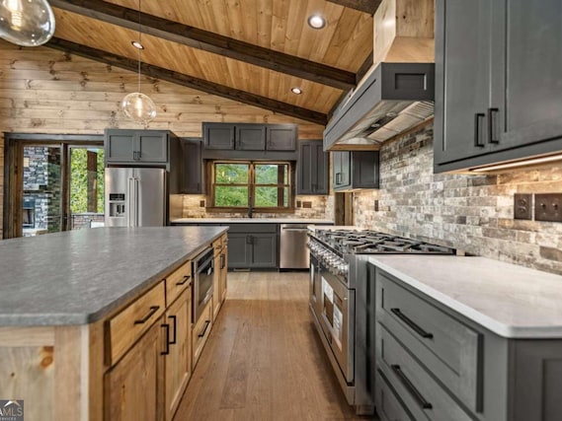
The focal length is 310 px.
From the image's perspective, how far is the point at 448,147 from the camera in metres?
1.46

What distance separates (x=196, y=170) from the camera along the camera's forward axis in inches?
216

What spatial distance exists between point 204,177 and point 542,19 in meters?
5.14

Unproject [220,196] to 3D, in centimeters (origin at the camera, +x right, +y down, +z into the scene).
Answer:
(-113, -26, 581)

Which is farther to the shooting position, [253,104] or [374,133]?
[253,104]

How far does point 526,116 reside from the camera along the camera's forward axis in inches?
40.5

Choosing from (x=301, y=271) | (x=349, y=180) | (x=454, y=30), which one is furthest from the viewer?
(x=301, y=271)

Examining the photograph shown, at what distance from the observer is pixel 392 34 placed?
1927 millimetres

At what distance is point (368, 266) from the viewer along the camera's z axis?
1.73m

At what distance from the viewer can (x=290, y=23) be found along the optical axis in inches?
127

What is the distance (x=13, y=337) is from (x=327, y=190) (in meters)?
5.07

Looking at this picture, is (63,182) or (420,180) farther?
(63,182)

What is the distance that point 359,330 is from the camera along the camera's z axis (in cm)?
175

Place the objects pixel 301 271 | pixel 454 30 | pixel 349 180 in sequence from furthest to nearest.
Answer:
pixel 301 271, pixel 349 180, pixel 454 30

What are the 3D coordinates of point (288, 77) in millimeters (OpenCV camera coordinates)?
(112, -1917, 4482)

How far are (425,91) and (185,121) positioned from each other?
4839mm

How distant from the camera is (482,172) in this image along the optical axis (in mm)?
1597

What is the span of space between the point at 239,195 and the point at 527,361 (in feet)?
17.3

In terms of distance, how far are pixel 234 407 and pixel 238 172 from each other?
4.47 meters

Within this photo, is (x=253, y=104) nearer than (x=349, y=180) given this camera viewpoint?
No

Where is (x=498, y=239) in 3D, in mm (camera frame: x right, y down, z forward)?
(1114, 147, 1616)

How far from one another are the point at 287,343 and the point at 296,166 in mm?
3619

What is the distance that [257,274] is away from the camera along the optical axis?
505 cm
